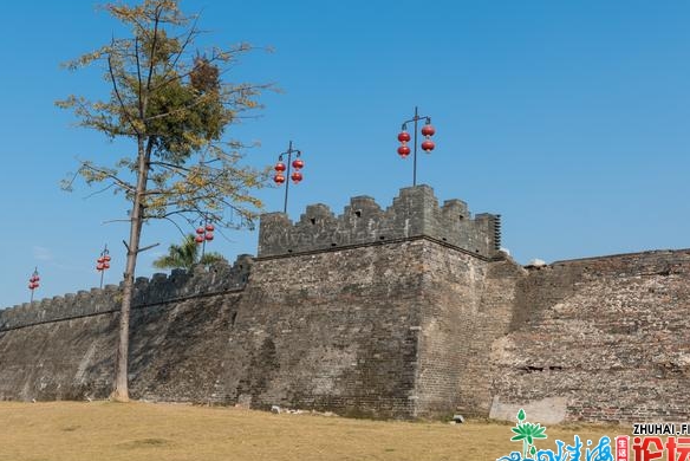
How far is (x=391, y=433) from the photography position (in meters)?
17.0

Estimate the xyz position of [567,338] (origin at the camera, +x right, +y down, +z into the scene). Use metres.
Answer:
(5.90, 2.86, 21.02)

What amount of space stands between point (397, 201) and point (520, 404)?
6.66 meters

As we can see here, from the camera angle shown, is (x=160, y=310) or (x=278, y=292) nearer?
(x=278, y=292)

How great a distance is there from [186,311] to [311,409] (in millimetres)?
10484

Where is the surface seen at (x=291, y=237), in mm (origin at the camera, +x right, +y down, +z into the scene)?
(-1724, 209, 25373)

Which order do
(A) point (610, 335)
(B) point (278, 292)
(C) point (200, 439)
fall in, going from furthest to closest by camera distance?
(B) point (278, 292) → (A) point (610, 335) → (C) point (200, 439)

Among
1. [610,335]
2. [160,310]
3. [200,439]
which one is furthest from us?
[160,310]

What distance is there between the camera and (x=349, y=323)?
22586 millimetres

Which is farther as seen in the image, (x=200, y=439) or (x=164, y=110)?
(x=164, y=110)

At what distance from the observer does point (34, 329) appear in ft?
135

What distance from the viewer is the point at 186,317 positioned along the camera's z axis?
30394 millimetres

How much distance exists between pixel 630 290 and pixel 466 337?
15.1ft

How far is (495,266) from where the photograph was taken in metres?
24.6

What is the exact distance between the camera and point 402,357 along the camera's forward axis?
20895mm

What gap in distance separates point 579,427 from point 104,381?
65.1 feet

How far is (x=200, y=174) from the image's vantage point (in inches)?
1041

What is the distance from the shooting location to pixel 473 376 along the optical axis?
2160 centimetres

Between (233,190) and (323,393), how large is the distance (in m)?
8.20

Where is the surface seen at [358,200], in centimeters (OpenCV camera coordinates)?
(41, -91, 2392)

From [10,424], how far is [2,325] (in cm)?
2658

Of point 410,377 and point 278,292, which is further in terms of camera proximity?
point 278,292

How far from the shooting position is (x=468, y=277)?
23613 mm
